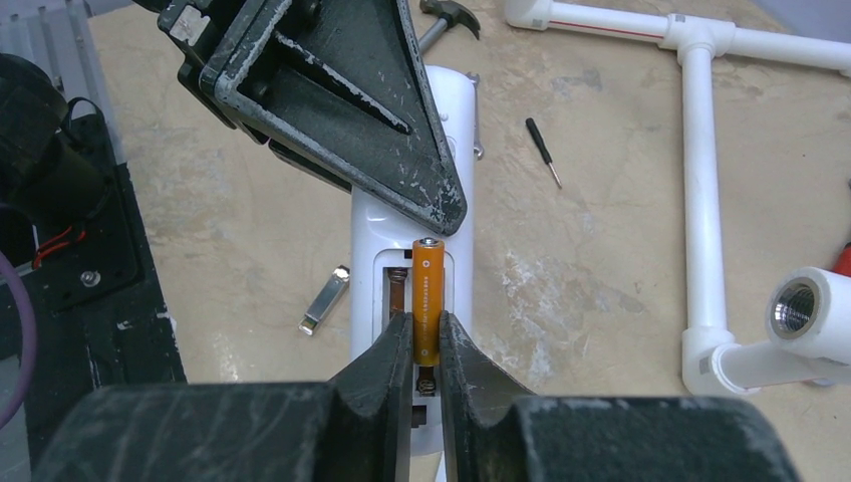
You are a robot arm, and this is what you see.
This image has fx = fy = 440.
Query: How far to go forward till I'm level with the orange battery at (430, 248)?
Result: 0.4 in
